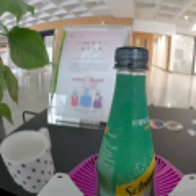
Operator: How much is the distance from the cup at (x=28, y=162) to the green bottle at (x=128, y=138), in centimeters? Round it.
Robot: Roughly 15 centimeters.
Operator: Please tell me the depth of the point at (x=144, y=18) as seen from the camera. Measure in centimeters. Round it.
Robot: Roughly 606 centimeters.
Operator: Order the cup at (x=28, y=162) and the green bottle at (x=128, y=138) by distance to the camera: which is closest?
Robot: The green bottle.
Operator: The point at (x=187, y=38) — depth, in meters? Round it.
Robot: Roughly 5.37 meters.
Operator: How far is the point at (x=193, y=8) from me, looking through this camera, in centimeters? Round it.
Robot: Roughly 367 centimeters.
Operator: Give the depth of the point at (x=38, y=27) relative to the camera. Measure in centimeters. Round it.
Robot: Roughly 741 centimeters.
